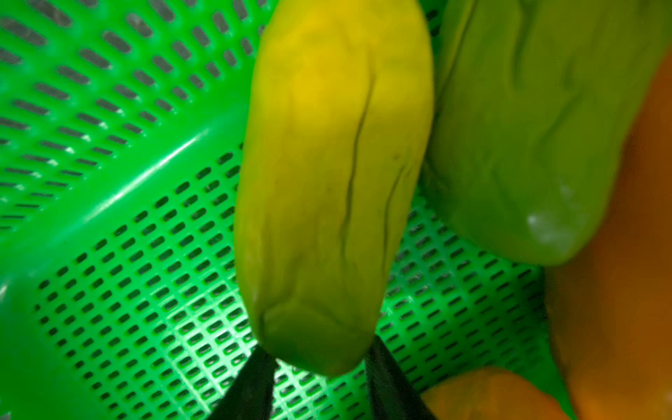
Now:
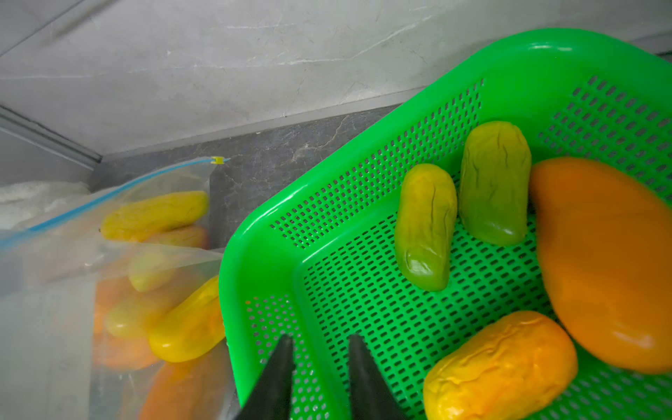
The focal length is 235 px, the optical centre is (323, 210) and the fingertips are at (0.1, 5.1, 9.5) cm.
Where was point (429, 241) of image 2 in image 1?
[333, 279]
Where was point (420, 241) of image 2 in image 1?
[302, 277]
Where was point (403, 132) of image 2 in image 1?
out of view
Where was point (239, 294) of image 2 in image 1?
out of view
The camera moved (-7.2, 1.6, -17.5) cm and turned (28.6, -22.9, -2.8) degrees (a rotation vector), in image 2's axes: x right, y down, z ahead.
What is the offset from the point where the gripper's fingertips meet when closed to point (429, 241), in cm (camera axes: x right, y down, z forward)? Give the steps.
In image 1: (333, 279)
Lens distortion: small
Without the rotation = (333, 279) rotated by (-28.6, 22.9, 2.8) degrees = (452, 473)
Shift in y = 473 − 241 = 232 px
Pixels from centre = 473 − 210 = 263 px
Depth = (focal length × move down − pixels from centre × move ahead) / shift = (235 × 1.6 − 263 × (-17.5)) / 232 = (376 − (-4602.5)) / 232 = 4978.5 / 232 = 21.5 cm
Right of the camera ≈ 9.7 cm
Down from the camera ≈ 2.6 cm
From the fingertips = (right, down, depth) − fingertips = (9.7, 2.6, 21.5) − (0.1, 5.1, 9.5) = (9.6, -2.5, 12.0) cm
Between the fingers? no
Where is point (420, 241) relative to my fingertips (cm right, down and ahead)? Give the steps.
In image 1: (302, 277)
Lens distortion: small
Without the rotation = (302, 277) rotated by (-28.6, 22.9, 2.8) degrees = (402, 453)
Shift in y = 453 − 241 = 212 px
Pixels from centre = 453 − 210 = 243 px
Depth = (focal length × move down − pixels from centre × move ahead) / shift = (235 × 1.6 − 243 × (-17.5)) / 212 = (376 − (-4252.5)) / 212 = 4628.5 / 212 = 21.8 cm
Right of the camera ≈ 9.0 cm
Down from the camera ≈ 2.7 cm
From the fingertips = (right, down, depth) − fingertips = (9.0, 2.7, 21.8) − (0.1, 5.1, 9.5) = (8.9, -2.4, 12.3) cm
Between the fingers? no
